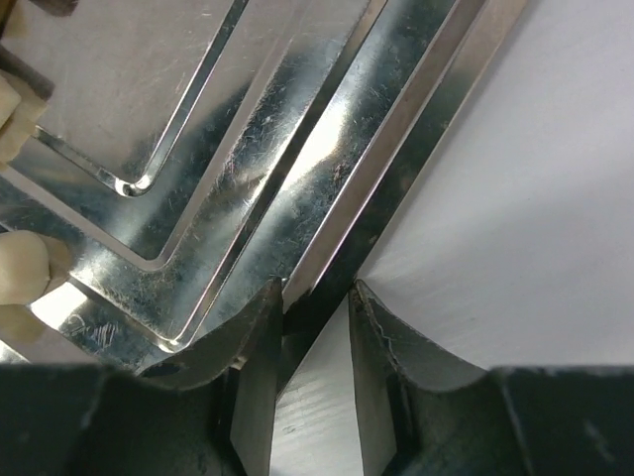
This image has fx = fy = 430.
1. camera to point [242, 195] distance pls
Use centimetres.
15.7 centimetres.
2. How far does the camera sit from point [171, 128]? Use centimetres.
16.0 centimetres.
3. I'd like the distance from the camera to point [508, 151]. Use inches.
5.4 inches.
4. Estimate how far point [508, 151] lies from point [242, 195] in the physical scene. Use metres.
0.092 metres.
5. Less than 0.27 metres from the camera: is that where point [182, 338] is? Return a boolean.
True
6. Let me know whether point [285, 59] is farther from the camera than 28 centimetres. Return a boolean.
False
